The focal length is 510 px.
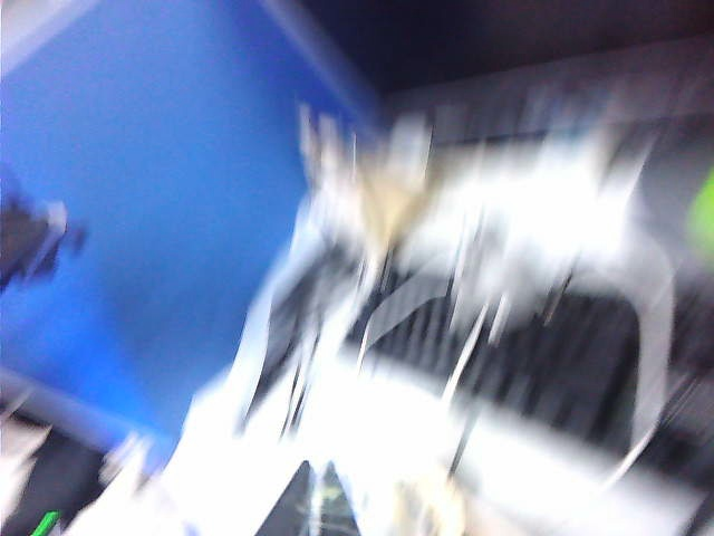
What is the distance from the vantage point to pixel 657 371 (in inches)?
11.68

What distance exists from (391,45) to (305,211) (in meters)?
0.318

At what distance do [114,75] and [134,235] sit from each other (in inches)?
7.12

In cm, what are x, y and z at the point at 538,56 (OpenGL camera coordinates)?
(12.1, 14.5, -35.2)

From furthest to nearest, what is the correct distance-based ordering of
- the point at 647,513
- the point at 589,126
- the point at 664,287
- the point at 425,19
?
the point at 589,126 → the point at 425,19 → the point at 664,287 → the point at 647,513

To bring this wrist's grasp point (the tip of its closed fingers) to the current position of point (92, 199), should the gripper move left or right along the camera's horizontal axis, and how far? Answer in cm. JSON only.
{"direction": "left", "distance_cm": 29.6}

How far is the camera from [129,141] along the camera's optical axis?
59.1 cm

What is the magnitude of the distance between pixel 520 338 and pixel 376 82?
0.923ft

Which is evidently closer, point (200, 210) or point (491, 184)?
point (491, 184)

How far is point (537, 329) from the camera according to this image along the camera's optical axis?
36.2cm

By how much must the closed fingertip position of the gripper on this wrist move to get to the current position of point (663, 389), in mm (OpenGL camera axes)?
(180, -33, -195)

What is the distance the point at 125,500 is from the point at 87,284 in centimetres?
28.9

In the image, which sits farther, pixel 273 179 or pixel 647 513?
pixel 273 179

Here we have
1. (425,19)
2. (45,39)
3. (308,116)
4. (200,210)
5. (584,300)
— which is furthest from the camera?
(308,116)

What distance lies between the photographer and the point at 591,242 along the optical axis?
423 millimetres

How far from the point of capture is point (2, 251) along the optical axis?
0.309 metres

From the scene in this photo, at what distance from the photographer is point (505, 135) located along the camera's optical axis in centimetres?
53.4

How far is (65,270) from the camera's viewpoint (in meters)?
0.564

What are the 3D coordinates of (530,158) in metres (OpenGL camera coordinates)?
(0.165, 0.107, -0.501)

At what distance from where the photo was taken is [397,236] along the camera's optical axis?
1.974 feet

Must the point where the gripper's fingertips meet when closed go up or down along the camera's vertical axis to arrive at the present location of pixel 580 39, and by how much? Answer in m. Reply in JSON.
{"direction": "up", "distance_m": 0.179}

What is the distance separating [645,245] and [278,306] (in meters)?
0.454

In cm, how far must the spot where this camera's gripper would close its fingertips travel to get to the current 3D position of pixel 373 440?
37.2

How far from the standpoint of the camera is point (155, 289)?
0.623m

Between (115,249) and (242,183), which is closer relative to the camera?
(115,249)

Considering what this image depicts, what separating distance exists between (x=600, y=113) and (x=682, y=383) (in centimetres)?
27.9

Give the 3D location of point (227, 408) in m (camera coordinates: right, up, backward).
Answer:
(-0.152, -0.158, -0.568)
